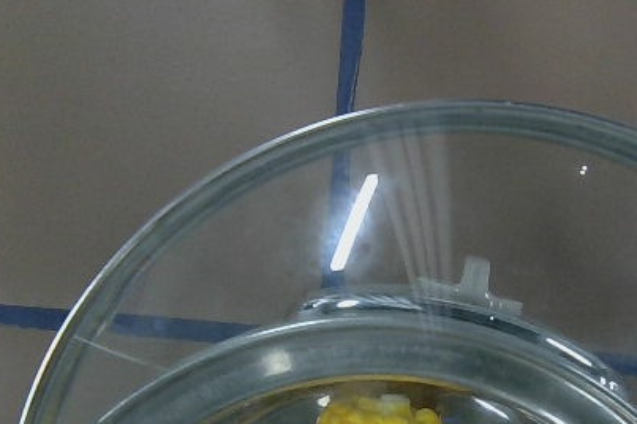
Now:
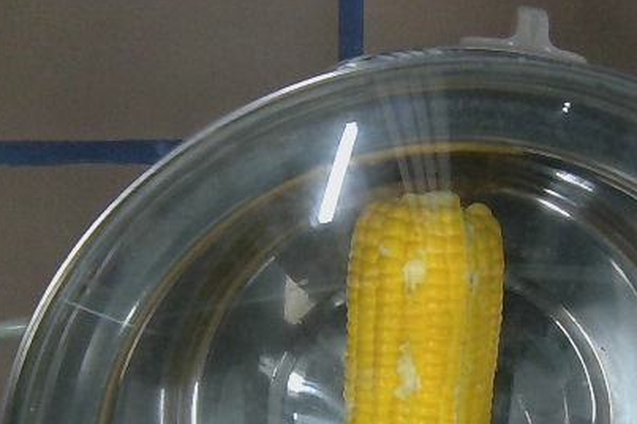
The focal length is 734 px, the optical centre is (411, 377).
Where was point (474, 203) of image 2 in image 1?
[423, 408]
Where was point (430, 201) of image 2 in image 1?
[383, 407]
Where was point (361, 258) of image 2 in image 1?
out of view
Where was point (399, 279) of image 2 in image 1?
out of view
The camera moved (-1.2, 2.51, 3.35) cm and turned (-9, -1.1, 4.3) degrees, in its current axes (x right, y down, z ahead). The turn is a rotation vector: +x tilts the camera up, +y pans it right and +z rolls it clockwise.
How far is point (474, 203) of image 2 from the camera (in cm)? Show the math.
Same point in image 1: (423, 408)
Lens distortion: small
Without the rotation = (423, 408) rotated by (9, 1.1, -4.3) degrees = (435, 291)
Parallax in y = 291 − 203 = 88 px
Pixels from centre = 291 − 377 = -86 px
Depth = (focal length × move down − pixels from centre × move ahead) ÷ parallax = (734 × 2.51 − (-86) × 3.35) ÷ 88 = (1842.34 − (-288.1)) ÷ 88 = 2130.44 ÷ 88 = 24.2 cm
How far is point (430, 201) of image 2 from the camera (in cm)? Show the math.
Same point in image 1: (383, 407)
Lens distortion: small
Without the rotation = (383, 407) rotated by (9, 1.1, -4.3) degrees = (395, 293)
Parallax in y = 293 − 201 = 92 px
Pixels from centre = 293 − 377 = -84 px
Depth = (focal length × move down − pixels from centre × move ahead) ÷ parallax = (734 × 2.51 − (-84) × 3.35) ÷ 92 = (1842.34 − (-281.4)) ÷ 92 = 2123.74 ÷ 92 = 23.1 cm
